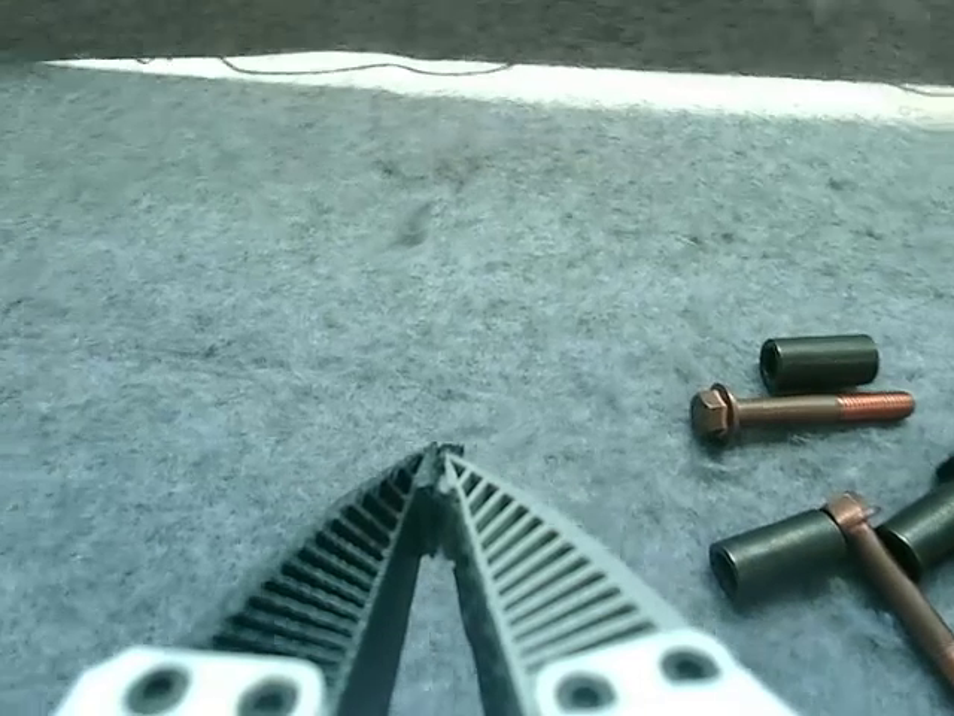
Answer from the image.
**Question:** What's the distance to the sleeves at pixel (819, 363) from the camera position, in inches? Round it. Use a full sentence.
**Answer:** The sleeves at pixel (819, 363) appears at a camera distance of 9 in.

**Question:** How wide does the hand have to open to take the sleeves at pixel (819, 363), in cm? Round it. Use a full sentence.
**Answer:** The width across the sleeves at pixel (819, 363) works out to 2 cm.

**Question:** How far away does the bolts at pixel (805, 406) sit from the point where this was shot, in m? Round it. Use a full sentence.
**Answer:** The bolts at pixel (805, 406) appears at a camera distance of 0.23 m.

